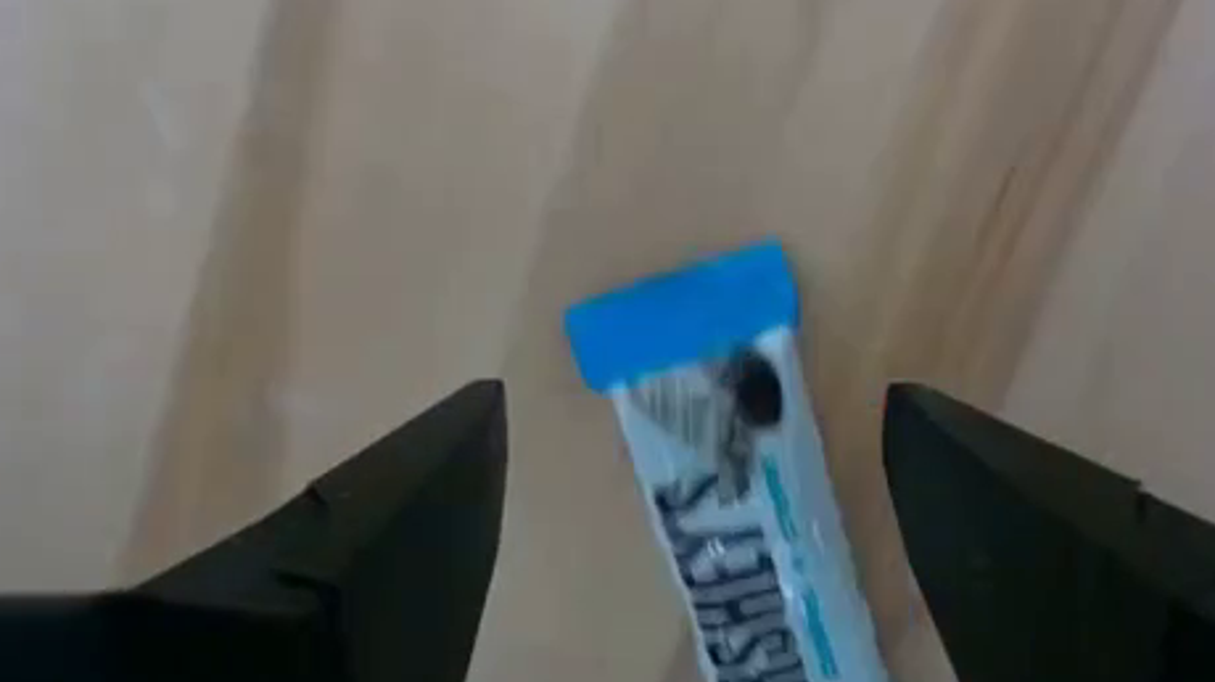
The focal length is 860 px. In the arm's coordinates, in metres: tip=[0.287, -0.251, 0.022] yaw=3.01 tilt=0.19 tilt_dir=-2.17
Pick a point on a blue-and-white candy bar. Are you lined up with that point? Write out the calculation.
Blue-and-white candy bar: pixel (725, 487)
Where the gripper would land: (682, 385)
Error right in the picture ≈ 0.006 m
Error up in the picture ≈ -0.016 m
Picture right, in the arm's axes = (cos(yaw), sin(yaw)) = (cos(3.01), sin(3.01)) = (-0.991, 0.131)
Picture up, in the arm's axes = (-sin(yaw), cos(yaw)) = (-0.131, -0.991)
Move = error right × picture right + error up × picture up = 0.006 × (-0.991, 0.131) + (-0.016) × (-0.131, -0.991) = (-0.004, 0.017) m
Target = tip + move = (0.287, -0.251) + (-0.004, 0.017) = (0.283, -0.234) m
Length of the move = √((-0.004)² + 0.017²) = 0.017 m
Lined up (within 0.02 m)? 0.017 < 0.02, so yes
